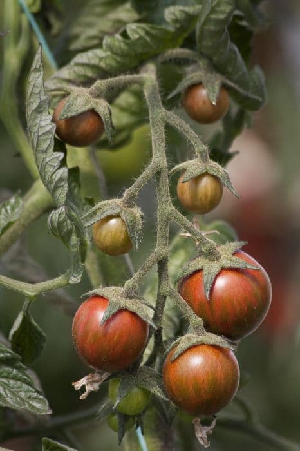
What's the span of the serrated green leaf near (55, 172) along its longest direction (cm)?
Maybe 10 centimetres.
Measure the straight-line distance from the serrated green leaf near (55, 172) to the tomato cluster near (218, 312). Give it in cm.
About 9 centimetres, straight-line.
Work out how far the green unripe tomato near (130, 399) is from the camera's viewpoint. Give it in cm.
The depth is 43 centimetres.
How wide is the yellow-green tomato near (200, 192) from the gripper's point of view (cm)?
It measures about 2 centimetres.
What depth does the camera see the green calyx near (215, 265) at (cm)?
Approximately 42 centimetres.
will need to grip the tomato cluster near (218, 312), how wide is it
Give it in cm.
I'd estimate 7 centimetres.
